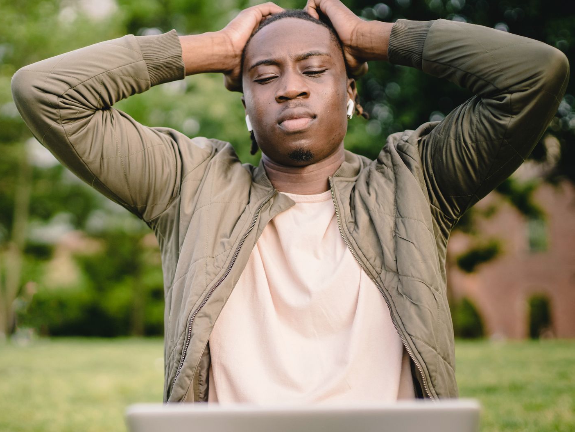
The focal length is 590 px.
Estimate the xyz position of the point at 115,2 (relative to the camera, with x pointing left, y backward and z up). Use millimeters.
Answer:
(5882, -19937, 7267)

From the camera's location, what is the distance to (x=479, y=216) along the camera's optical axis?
16811 mm

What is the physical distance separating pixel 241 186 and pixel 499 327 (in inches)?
1081

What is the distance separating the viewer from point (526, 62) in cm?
225

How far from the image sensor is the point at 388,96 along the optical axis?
35.9 feet

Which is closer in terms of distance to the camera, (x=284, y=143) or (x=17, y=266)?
(x=284, y=143)

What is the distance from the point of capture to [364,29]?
2.53m

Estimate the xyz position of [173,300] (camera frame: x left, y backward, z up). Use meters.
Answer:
(0.44, -2.22, -0.32)

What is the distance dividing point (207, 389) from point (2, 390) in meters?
5.70

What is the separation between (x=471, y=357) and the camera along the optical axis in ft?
29.3

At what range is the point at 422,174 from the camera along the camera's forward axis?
2.38m

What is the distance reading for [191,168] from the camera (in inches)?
95.3

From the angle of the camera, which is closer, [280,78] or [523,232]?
[280,78]

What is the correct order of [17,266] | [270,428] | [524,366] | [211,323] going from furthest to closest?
[17,266] → [524,366] → [211,323] → [270,428]

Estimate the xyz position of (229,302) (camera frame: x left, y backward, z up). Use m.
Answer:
(0.22, -2.23, -0.33)

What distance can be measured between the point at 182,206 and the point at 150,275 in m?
23.6

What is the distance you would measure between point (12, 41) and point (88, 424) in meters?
14.1

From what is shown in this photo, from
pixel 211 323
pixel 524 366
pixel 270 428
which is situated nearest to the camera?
pixel 270 428

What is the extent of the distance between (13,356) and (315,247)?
9.82 meters

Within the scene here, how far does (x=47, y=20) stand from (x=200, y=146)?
1599 centimetres

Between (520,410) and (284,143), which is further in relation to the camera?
(520,410)

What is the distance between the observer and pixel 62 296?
2352 centimetres

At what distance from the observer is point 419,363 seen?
200 centimetres
